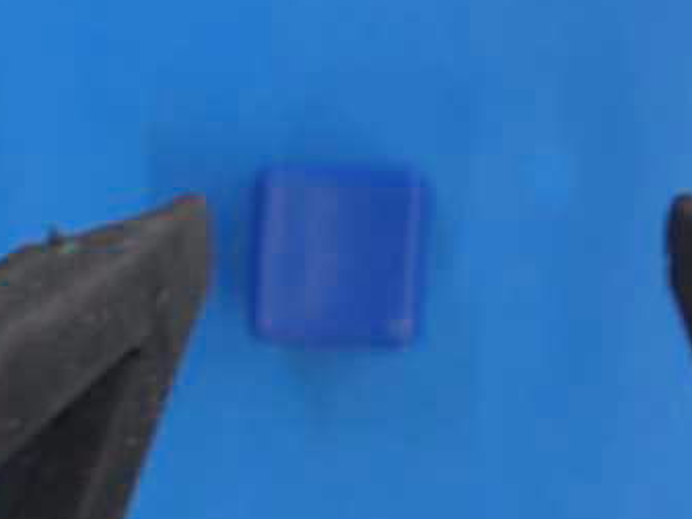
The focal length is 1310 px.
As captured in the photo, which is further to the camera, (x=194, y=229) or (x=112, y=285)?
(x=194, y=229)

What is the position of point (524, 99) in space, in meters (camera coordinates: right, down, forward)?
(0.046, -0.041, 0.338)

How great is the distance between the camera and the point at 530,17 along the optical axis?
33.6 centimetres

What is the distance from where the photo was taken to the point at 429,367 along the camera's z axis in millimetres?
344

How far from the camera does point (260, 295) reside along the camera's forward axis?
0.301 metres

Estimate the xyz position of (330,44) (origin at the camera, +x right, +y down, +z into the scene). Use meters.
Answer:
(-0.004, -0.056, 0.338)

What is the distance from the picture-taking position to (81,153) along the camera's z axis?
34.0 cm

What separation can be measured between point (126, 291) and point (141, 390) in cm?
1.3

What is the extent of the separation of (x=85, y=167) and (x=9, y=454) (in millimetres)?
233

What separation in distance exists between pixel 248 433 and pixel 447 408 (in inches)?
2.06

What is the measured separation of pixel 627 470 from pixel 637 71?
10.5 cm

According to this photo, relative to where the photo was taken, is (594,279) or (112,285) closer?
(112,285)

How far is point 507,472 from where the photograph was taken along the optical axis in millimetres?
345

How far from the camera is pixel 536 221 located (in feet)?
1.116

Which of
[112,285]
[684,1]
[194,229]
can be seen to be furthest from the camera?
[684,1]

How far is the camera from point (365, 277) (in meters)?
0.300

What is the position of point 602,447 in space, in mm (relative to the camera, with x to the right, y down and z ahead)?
(67, 49, 344)

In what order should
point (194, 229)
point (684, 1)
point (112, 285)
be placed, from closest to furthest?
point (112, 285), point (194, 229), point (684, 1)

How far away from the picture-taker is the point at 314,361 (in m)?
0.344

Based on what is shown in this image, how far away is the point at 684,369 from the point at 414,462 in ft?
0.245

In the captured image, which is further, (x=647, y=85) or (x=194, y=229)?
(x=647, y=85)

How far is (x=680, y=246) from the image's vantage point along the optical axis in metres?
0.156

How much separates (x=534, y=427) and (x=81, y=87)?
14.7 cm
